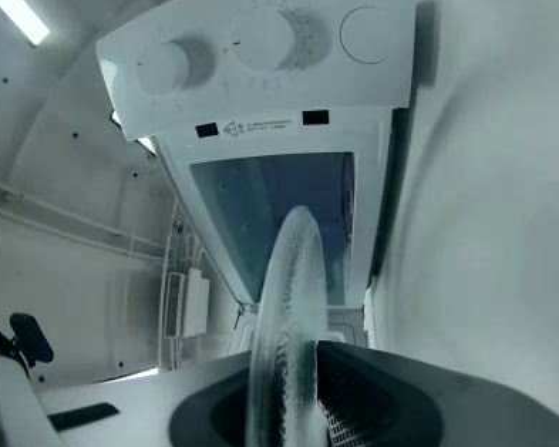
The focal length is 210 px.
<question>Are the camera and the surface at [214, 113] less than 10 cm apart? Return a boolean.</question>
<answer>False</answer>
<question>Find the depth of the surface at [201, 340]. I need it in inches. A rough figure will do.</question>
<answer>123</answer>
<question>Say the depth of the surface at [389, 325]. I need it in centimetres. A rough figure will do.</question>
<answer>22</answer>
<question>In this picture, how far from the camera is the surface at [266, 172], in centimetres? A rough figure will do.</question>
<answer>49</answer>
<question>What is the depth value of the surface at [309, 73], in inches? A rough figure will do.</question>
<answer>5</answer>
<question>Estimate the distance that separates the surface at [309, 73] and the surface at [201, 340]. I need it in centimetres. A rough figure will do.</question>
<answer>383</answer>
